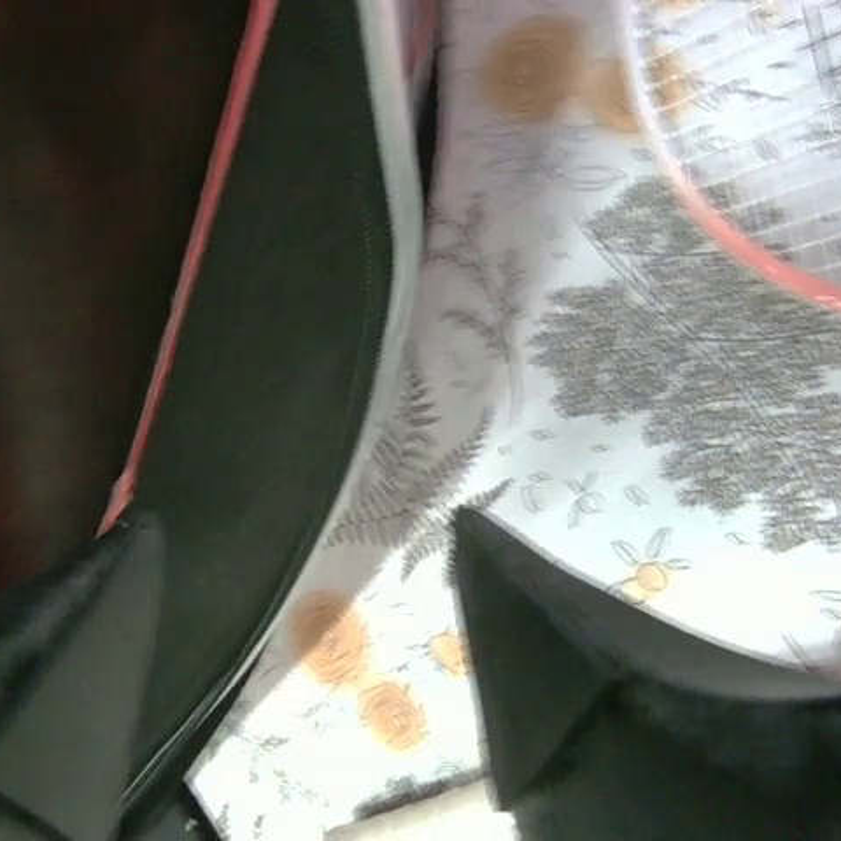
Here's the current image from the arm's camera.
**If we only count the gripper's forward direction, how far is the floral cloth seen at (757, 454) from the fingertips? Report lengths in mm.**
65 mm.

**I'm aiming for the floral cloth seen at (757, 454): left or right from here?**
Right.

